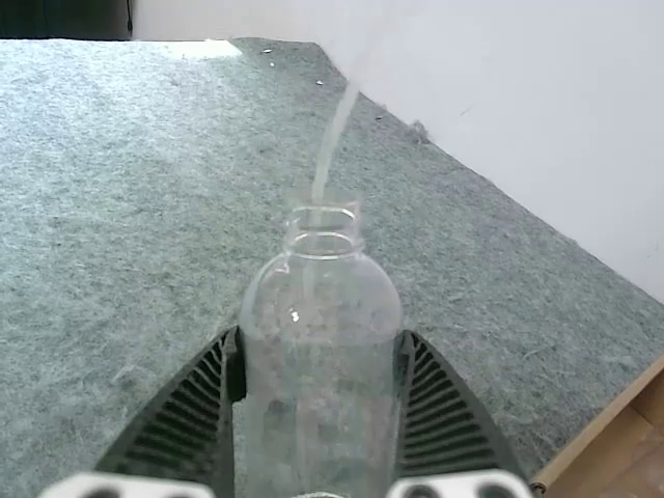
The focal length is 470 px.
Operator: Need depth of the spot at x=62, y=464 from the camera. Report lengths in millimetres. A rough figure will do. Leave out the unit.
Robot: 197
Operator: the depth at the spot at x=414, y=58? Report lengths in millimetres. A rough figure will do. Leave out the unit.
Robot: 486
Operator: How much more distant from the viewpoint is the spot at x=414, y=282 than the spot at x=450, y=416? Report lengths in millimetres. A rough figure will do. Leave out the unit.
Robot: 237
